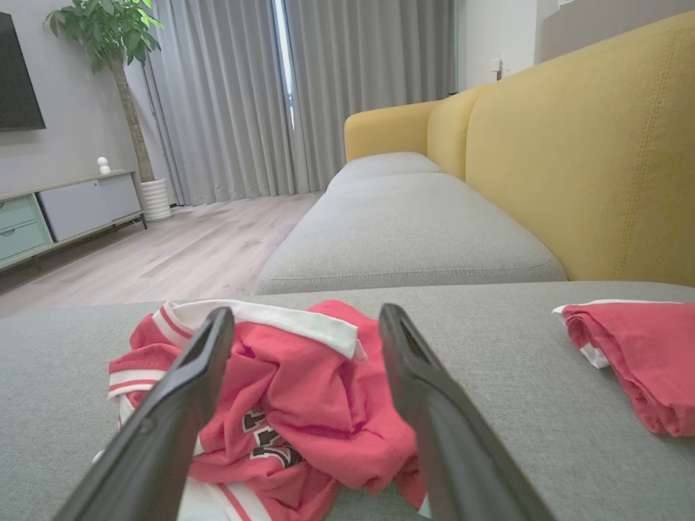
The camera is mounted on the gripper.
Prompt: How much farther from the viewer is the point at x=299, y=32 than the point at x=483, y=121?
Response: 2.08 m.

Prompt: How much farther from the viewer is the point at x=489, y=20 than the point at x=596, y=238?
Response: 1.64 m.

Prompt: How much farther from the viewer is the point at x=189, y=96 than the point at x=114, y=259?
Response: 1.45 m.

Prompt: Quick check: how far is the point at x=299, y=32 from the point at x=189, y=96?
Response: 1.25 m.

Prompt: Please report the distance between the lens and the point at x=515, y=86.
Response: 1.05 m.

Prompt: how far between the point at x=114, y=259 and the point at x=515, y=86
Response: 2.27 m.

